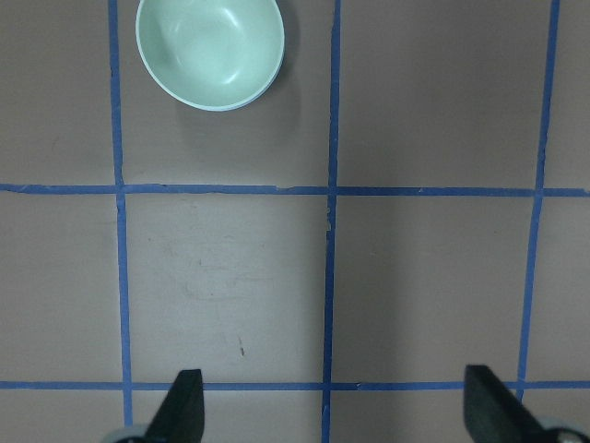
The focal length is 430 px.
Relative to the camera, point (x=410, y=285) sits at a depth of 51 cm.
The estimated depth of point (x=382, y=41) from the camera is 47 cm.
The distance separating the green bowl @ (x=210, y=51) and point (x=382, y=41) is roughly 19 cm.
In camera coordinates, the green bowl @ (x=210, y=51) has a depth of 46 cm.
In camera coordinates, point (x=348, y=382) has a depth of 52 cm.
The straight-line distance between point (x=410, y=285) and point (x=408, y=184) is 12 cm.
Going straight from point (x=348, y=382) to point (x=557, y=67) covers 44 cm.
